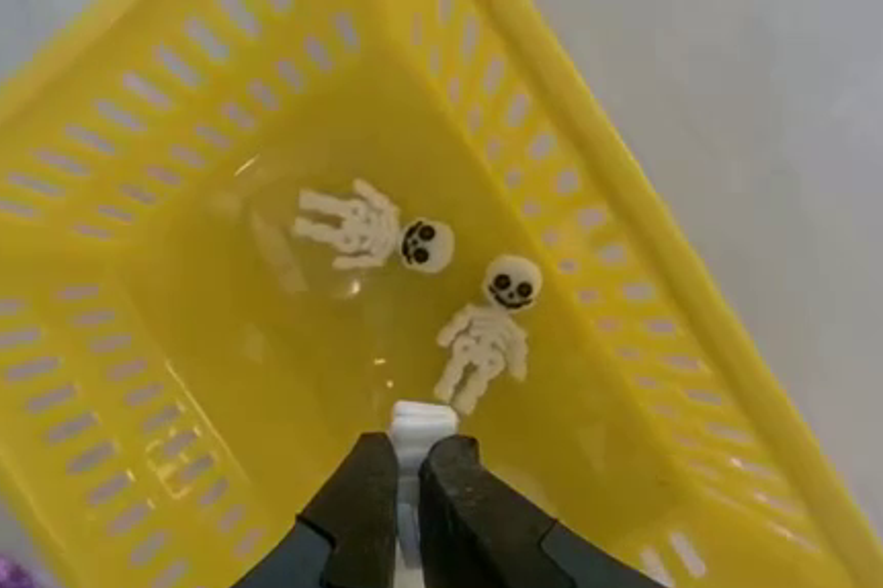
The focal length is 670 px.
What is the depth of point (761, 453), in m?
0.102
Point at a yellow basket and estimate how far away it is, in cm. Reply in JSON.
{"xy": [162, 363], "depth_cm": 15.9}
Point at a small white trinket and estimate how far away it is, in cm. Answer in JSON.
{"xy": [486, 341], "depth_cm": 14.2}
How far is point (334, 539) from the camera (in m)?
0.070
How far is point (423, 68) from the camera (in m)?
0.134
